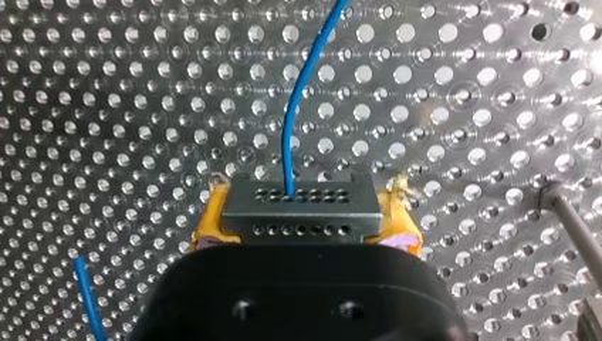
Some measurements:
[request] What's the distance to the dark connector at (298, 206) from the camera position?
A. 0.307 m B. 0.664 m C. 1.433 m D. 0.142 m
[reply] D
[request] What depth would a depth sensor at the camera report for the post at (568, 213)?
A. 0.194 m B. 0.116 m C. 0.069 m
[reply] A
[request] How do the spot at pixel (249, 43) and the spot at pixel (198, 256) compare, which is closer to the camera?
A. the spot at pixel (249, 43) B. the spot at pixel (198, 256)
[reply] B
